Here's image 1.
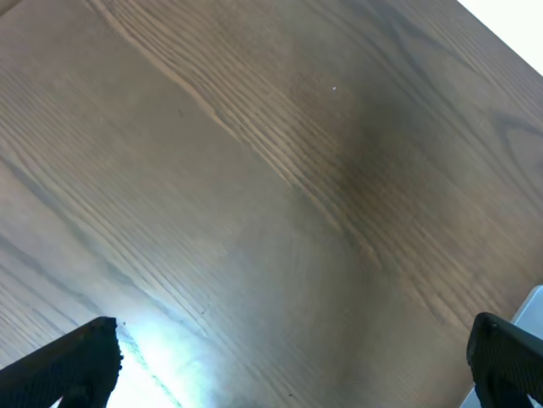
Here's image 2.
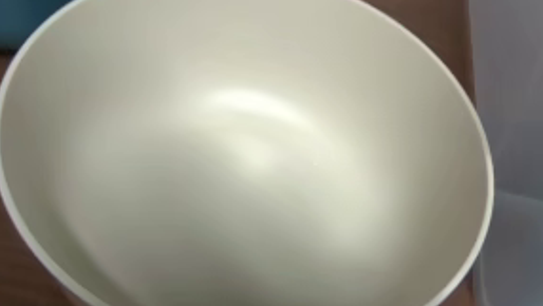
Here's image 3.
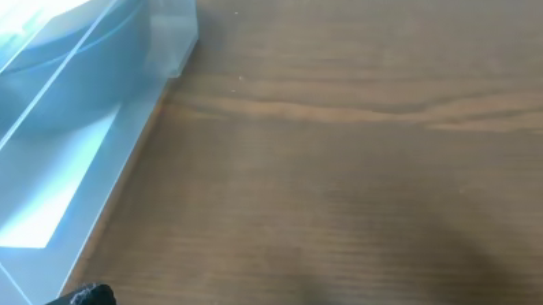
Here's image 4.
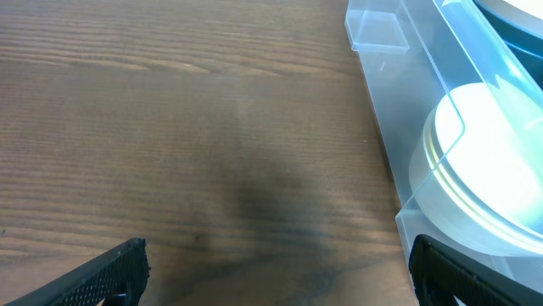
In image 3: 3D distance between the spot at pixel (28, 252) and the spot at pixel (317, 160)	17.5 cm
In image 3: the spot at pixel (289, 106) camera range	33.2 cm
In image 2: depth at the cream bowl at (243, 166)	27.7 cm
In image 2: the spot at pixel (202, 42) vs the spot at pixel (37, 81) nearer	The spot at pixel (37, 81)
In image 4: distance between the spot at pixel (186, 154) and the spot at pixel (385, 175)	17.0 cm
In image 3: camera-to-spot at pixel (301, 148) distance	30.1 cm
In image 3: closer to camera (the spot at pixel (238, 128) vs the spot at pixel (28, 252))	The spot at pixel (28, 252)
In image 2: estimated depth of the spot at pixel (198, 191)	26.5 cm
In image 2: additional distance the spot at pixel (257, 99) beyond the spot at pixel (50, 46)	6.5 cm
